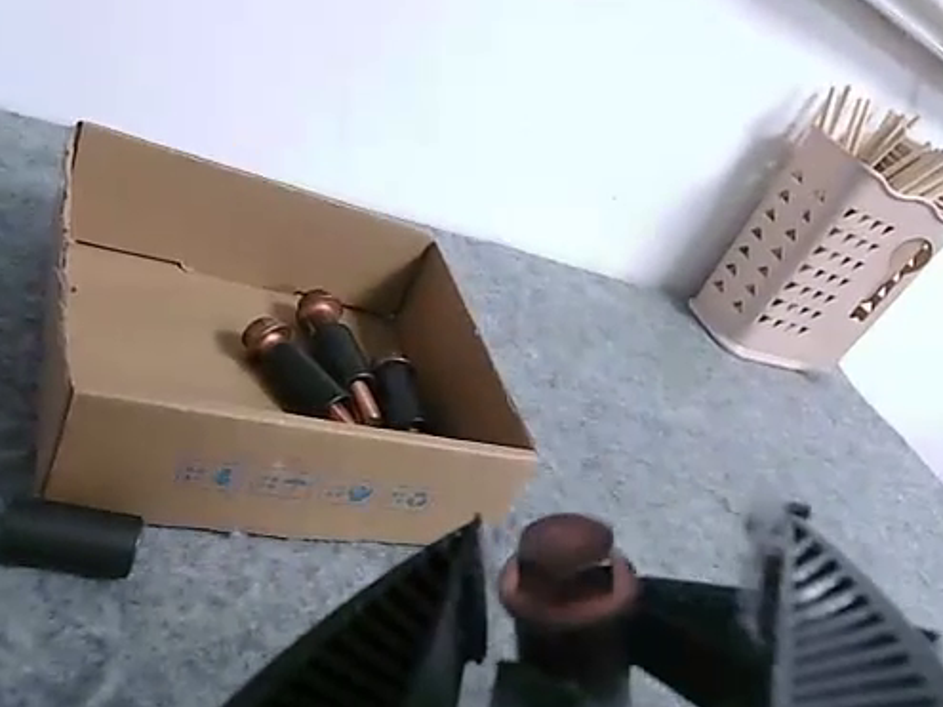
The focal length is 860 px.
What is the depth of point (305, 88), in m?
0.46
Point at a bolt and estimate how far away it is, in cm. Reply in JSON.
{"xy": [566, 570], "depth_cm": 12.9}
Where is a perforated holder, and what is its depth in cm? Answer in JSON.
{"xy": [823, 250], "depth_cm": 64.4}
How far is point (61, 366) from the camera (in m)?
0.24
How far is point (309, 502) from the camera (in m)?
0.28
